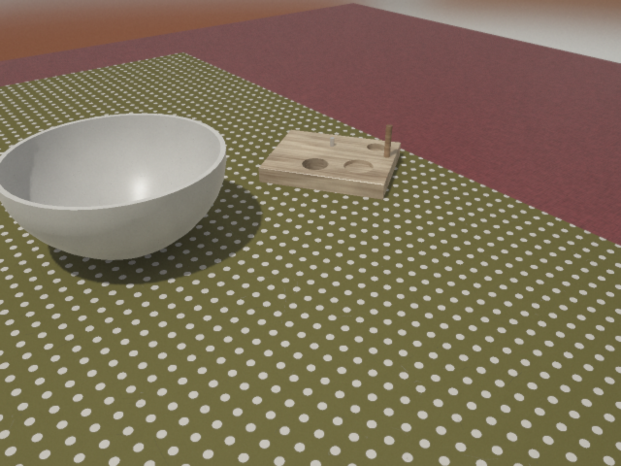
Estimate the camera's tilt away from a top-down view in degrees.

Approximately 57 degrees.

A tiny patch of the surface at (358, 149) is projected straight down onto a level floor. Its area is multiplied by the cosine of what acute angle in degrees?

Approximately 0 degrees.

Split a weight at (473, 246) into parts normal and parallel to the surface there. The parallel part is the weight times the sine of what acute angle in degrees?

Approximately 0 degrees.

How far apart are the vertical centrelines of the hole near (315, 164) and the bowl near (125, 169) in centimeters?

Approximately 24 centimetres.

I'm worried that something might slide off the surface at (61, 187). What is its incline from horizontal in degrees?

Approximately 51 degrees.

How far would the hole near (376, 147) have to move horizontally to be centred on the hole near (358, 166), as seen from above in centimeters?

Approximately 6 centimetres.

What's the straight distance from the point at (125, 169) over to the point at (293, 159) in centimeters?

Approximately 20 centimetres.

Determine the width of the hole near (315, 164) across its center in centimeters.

Approximately 3 centimetres.

